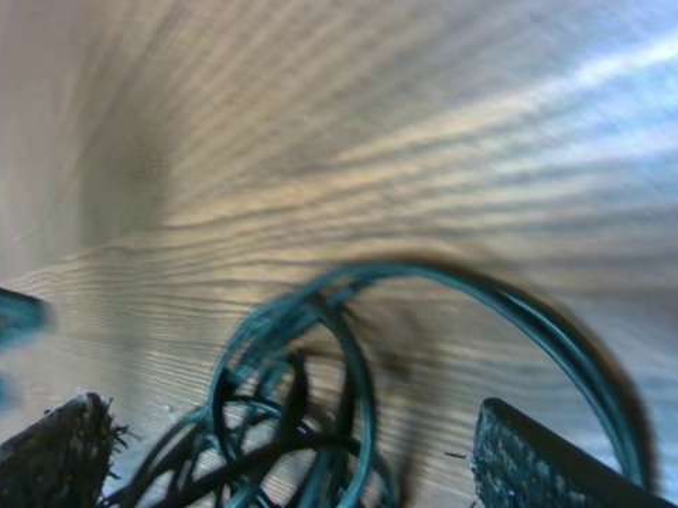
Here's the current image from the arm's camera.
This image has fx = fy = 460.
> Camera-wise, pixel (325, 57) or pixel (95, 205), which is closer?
pixel (325, 57)
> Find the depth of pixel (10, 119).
roughly 43.4 cm
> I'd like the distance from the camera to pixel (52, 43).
roughly 31.1 cm
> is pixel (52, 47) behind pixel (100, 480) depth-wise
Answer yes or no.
yes
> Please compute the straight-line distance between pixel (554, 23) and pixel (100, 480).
roughly 13.7 cm
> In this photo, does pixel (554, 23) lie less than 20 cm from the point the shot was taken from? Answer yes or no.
yes
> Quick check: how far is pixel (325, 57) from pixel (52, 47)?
roughly 27.3 cm
